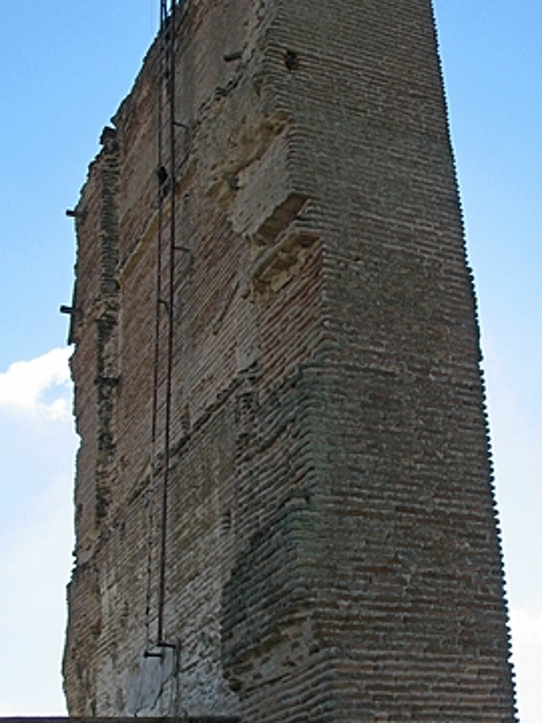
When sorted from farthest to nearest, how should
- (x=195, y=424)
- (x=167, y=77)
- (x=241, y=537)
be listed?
1. (x=167, y=77)
2. (x=195, y=424)
3. (x=241, y=537)

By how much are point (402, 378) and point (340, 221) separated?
1092 millimetres

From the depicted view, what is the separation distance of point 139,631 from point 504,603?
3.78m

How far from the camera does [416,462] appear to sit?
22.4 feet

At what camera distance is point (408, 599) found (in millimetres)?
6427

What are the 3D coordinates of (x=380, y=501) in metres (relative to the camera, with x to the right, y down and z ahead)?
(0.61, 0.77, 6.64)

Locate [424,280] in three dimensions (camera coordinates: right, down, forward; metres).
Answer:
(0.96, -0.51, 7.48)

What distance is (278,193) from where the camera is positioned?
7.65 metres

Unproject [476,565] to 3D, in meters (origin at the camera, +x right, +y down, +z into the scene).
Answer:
(1.15, 1.14, 6.70)

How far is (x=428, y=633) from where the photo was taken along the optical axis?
6.38 meters

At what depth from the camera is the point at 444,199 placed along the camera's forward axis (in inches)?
309

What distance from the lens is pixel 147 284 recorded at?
35.8 feet

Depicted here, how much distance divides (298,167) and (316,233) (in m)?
0.51

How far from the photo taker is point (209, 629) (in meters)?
8.11

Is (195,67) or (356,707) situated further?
(195,67)

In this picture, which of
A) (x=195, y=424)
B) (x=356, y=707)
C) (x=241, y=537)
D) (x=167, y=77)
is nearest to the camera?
(x=356, y=707)

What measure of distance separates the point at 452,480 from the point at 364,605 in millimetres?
976

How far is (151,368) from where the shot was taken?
34.0 feet

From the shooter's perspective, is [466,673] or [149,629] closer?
[466,673]

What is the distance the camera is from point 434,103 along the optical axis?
8.25m

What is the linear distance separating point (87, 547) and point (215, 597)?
11.3ft

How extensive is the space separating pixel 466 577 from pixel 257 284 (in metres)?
2.37

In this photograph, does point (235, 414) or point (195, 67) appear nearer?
point (235, 414)
